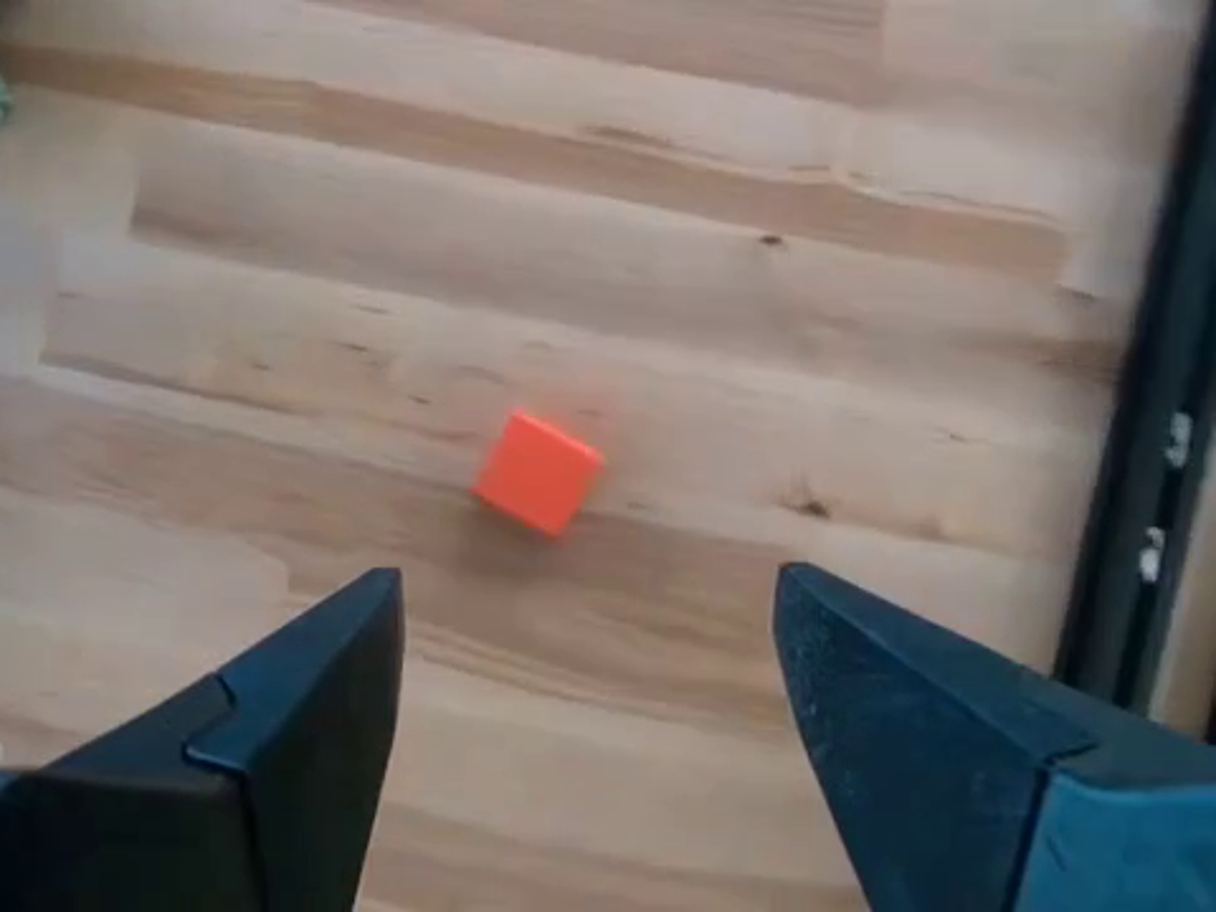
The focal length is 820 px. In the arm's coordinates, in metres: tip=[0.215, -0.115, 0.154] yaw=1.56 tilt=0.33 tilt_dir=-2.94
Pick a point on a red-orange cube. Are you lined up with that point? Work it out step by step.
Red-orange cube: pixel (535, 482)
Going straight down, the gripper lands at: (587, 499)
Gap right in the picture ≈ -0.016 m
Gap up in the picture ≈ 0.005 m
Picture right, in the arm's axes = (cos(yaw), sin(yaw)) = (cos(1.56), sin(1.56)) = (0.011, 1.000)
Picture up, in the arm's axes = (-sin(yaw), cos(yaw)) = (-1.000, 0.011)
Move = gap right × picture right + gap up × picture up = -0.016 × (0.011, 1.000) + 0.005 × (-1.000, 0.011) = (-0.005, -0.016) m
New position = tip + move = (0.215, -0.115) + (-0.005, -0.016) = (0.210, -0.131) m
Distance to move = √((-0.005)² + (-0.016)²) = 0.017 m
Lined up (within 0.02 m)? 0.017 < 0.02, so yes
